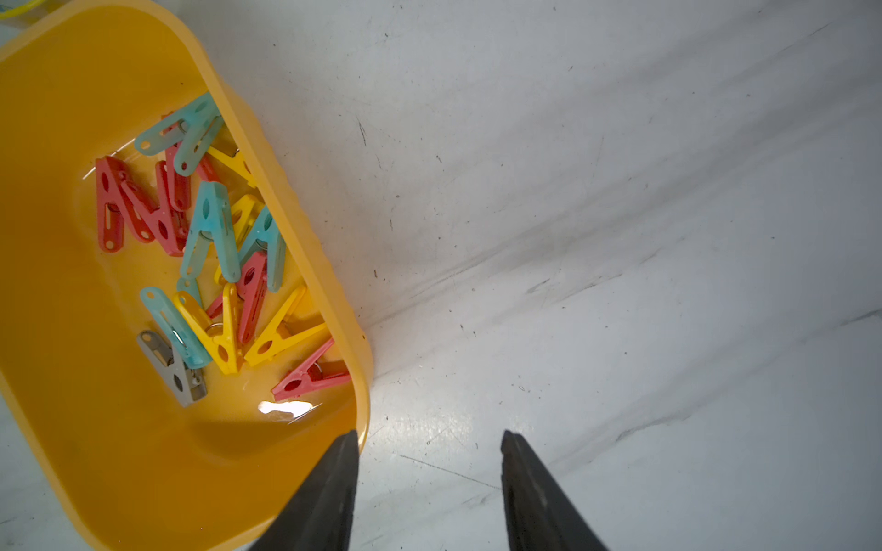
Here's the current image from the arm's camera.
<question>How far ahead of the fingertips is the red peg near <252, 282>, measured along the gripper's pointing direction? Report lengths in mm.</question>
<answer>Approx. 108 mm.</answer>
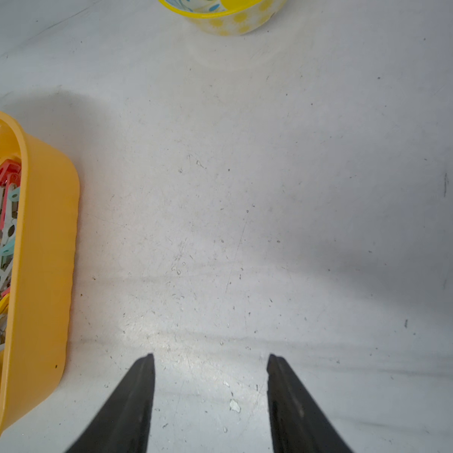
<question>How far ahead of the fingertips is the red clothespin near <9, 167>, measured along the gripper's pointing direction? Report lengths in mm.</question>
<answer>Approx. 200 mm.</answer>
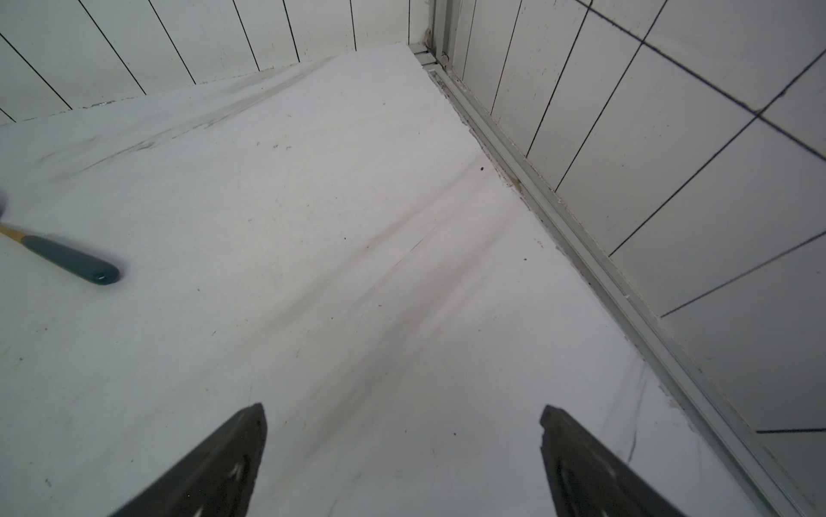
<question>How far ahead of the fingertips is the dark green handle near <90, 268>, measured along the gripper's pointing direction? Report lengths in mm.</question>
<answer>Approx. 111 mm.</answer>
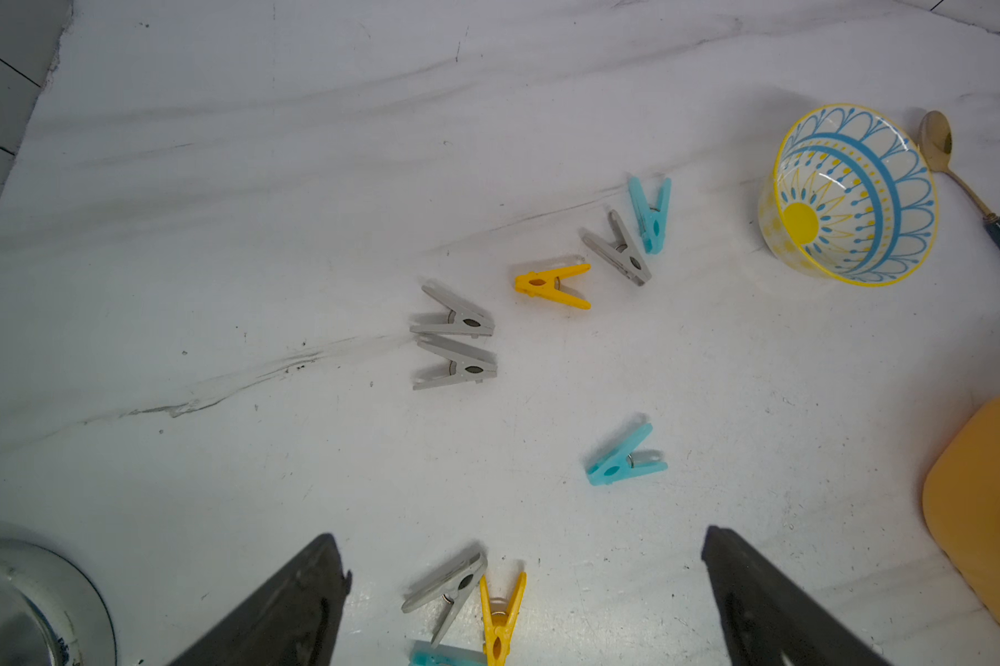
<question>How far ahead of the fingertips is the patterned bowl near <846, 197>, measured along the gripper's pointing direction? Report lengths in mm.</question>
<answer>Approx. 243 mm.</answer>
